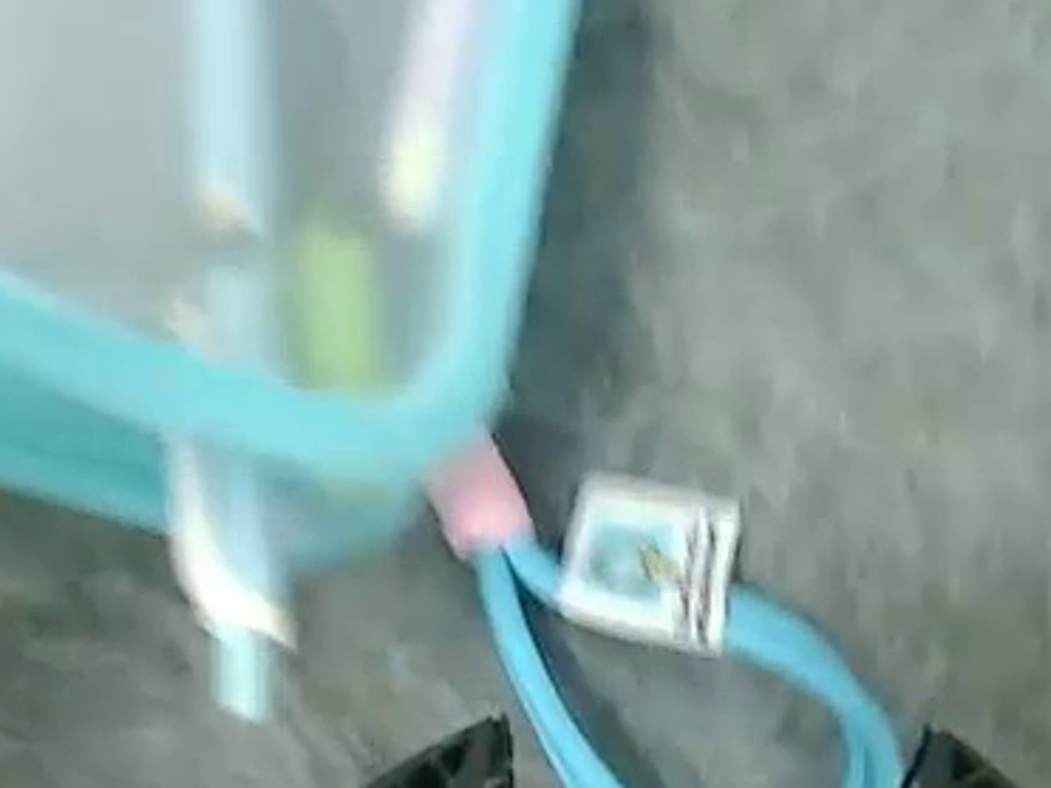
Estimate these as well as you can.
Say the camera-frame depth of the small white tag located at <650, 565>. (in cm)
23.1
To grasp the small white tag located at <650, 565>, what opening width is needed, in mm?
31
